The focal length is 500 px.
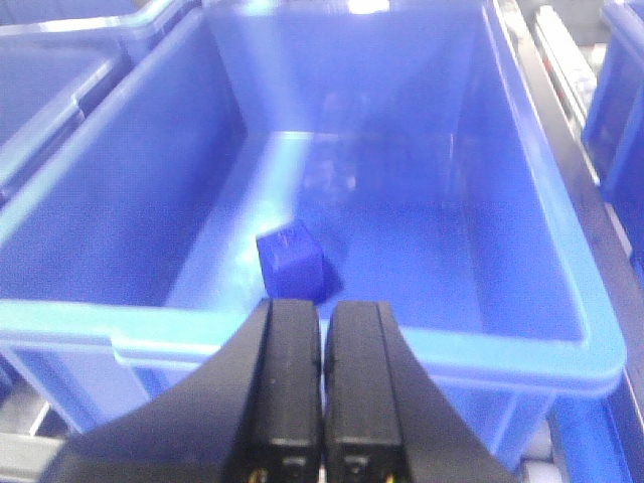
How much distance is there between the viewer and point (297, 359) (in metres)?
0.10

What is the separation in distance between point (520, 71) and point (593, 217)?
172 millimetres

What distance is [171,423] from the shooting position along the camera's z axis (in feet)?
0.22

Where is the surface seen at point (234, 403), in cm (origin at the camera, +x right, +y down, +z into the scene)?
(-1.1, 2.7, 7.4)

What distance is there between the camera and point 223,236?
1.752 feet

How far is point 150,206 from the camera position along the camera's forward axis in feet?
1.54

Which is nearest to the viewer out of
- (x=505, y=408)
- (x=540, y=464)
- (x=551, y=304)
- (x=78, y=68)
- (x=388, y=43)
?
(x=505, y=408)

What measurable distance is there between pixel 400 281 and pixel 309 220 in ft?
0.42

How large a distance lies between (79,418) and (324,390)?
0.28 m

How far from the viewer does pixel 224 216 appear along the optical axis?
1.836 feet

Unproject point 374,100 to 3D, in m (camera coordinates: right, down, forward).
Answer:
(0.083, -0.150, 0.630)

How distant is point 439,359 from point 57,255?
26.7 cm

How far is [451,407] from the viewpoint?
7.9 centimetres

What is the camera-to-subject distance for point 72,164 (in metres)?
0.37

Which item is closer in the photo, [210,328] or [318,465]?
[318,465]

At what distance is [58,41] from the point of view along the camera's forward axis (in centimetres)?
53.3

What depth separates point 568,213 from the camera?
28.7 cm

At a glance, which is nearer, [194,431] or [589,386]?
[194,431]

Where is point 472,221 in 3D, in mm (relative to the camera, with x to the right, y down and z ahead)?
(161, 3, 493)

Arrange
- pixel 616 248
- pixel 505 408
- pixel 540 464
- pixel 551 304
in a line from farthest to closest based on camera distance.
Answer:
pixel 616 248
pixel 540 464
pixel 551 304
pixel 505 408

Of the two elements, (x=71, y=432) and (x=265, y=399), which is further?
(x=71, y=432)

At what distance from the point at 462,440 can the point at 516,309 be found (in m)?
0.29

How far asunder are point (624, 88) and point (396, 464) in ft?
1.83
